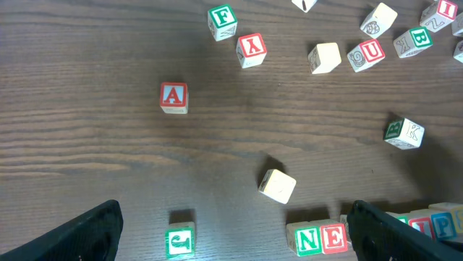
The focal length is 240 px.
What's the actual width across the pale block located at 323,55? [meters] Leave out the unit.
0.041
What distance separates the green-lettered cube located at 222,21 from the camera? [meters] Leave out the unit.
0.303
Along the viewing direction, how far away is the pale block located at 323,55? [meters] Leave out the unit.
0.309
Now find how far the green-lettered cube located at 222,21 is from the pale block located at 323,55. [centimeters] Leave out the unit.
14.0
